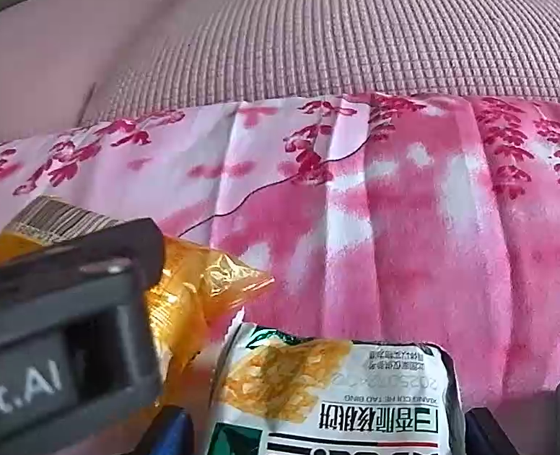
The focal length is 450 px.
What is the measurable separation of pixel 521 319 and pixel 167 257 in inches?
4.63

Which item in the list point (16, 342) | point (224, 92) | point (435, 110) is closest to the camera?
point (16, 342)

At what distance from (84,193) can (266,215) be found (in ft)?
0.328

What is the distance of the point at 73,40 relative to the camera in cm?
44.8

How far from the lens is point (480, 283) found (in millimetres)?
143

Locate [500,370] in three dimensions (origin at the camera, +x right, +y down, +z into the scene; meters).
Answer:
(0.069, 0.044, 0.122)

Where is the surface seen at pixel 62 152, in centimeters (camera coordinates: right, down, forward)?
(-13.3, -4.9, 24.6)

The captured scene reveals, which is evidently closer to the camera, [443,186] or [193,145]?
[443,186]

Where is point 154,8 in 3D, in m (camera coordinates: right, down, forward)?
(-0.174, -0.302, 0.538)

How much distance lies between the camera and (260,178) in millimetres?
198

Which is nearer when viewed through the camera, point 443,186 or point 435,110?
point 443,186

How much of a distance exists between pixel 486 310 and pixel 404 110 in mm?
125

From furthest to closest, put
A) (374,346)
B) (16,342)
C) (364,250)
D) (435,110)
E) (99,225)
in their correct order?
(435,110)
(364,250)
(99,225)
(374,346)
(16,342)

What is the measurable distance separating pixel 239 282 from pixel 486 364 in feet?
0.278

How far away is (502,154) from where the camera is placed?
18.8cm

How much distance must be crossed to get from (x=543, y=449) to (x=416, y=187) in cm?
11.4

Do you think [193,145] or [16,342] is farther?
[193,145]

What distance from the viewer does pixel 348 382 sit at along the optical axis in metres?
0.103

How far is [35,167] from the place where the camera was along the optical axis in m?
0.241

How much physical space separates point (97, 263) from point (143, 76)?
0.302m

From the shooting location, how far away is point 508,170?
0.593 ft

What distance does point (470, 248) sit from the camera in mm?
154

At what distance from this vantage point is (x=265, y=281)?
15.5cm
